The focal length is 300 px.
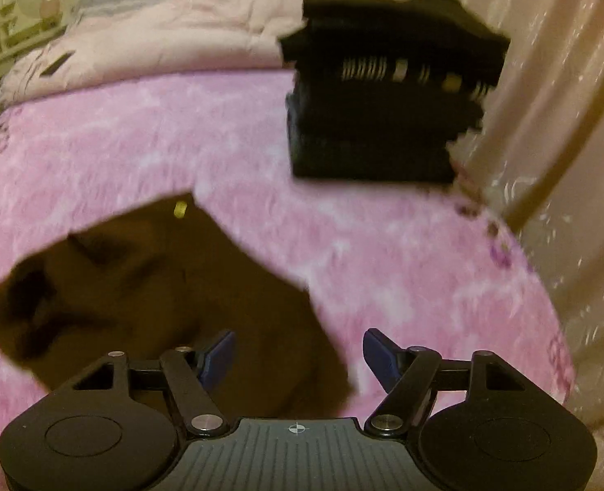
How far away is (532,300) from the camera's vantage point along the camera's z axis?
0.449 metres

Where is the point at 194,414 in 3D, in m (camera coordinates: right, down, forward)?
(-0.024, 0.038, 0.058)

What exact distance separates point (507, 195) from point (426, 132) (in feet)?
2.457

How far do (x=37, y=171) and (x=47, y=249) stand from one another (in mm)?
272

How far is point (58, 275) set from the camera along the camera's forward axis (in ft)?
1.120

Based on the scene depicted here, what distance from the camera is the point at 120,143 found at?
0.557m

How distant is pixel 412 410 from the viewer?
0.197ft

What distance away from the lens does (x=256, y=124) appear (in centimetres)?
65.9

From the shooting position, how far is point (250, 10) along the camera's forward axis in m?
0.889

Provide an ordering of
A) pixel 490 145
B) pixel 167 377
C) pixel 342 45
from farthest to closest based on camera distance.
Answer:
pixel 490 145
pixel 342 45
pixel 167 377

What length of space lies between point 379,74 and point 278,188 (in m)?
0.265

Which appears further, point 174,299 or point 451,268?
point 451,268

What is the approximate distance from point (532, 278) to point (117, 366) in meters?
0.669

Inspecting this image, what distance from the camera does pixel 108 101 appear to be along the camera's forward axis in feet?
2.179

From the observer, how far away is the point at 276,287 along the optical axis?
40.4 cm

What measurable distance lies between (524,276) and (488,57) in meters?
0.409

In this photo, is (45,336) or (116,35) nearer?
(45,336)

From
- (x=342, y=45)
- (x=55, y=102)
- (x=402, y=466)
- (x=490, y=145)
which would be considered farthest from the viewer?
(x=490, y=145)

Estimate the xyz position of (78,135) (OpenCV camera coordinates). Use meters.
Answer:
(-0.538, -0.279, 0.560)

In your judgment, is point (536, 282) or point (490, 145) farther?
point (490, 145)

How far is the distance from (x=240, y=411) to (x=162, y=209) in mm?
335

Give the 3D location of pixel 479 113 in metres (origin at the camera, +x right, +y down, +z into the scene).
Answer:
(0.326, -0.247, 0.449)

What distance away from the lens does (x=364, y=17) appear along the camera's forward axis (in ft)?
1.100
